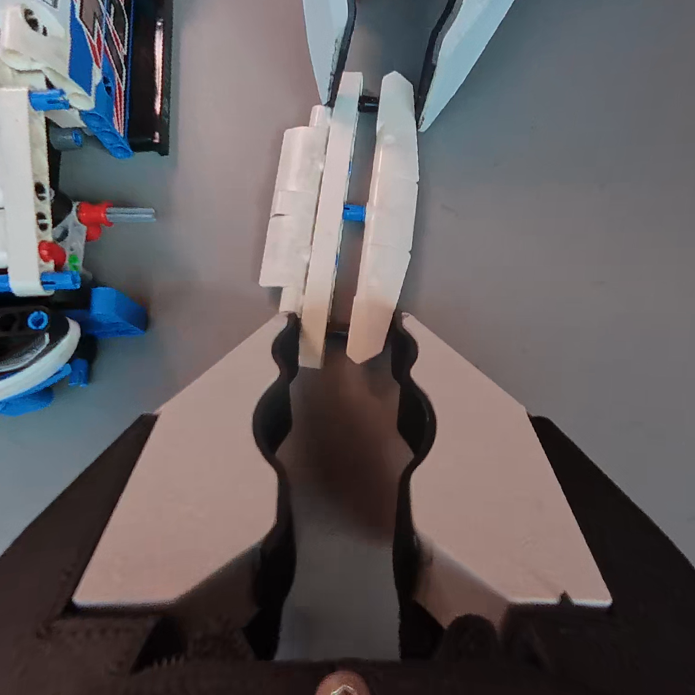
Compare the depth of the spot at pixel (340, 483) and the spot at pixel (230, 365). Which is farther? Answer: spot at pixel (340, 483)
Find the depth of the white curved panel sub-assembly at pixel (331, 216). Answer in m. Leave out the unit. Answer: 0.161
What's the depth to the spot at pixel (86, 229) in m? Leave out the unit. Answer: 0.160
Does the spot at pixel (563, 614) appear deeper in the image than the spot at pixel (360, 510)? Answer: no
